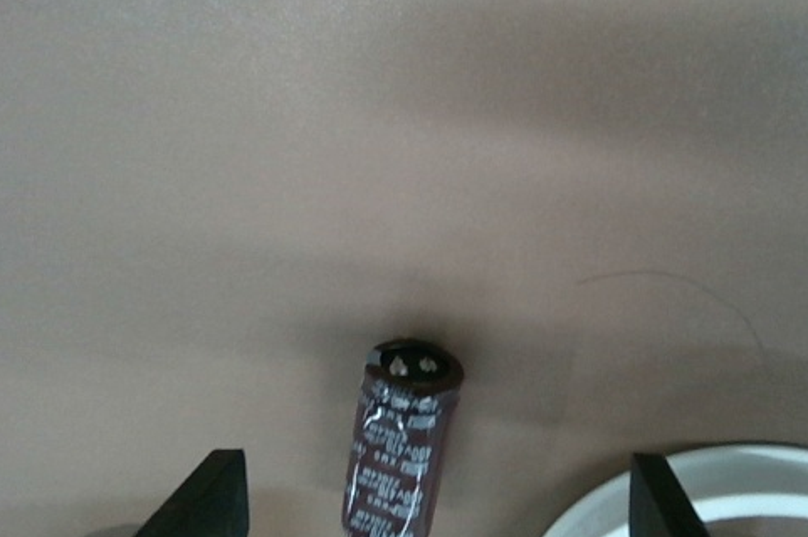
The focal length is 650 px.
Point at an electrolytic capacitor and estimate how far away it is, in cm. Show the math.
Location: (400, 445)
Edge pixels: (353, 437), (443, 456)
Size in pixels = √((443 - 353)² + (456 - 437)²) = 92 px
Actual size ≈ 2.8 cm
Depth = focal length × actual size / size in pixels = 650 × 2.8 / 92 = 19.8 cm
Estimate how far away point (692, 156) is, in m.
0.184
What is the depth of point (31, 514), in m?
0.241
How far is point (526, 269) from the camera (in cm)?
19.8
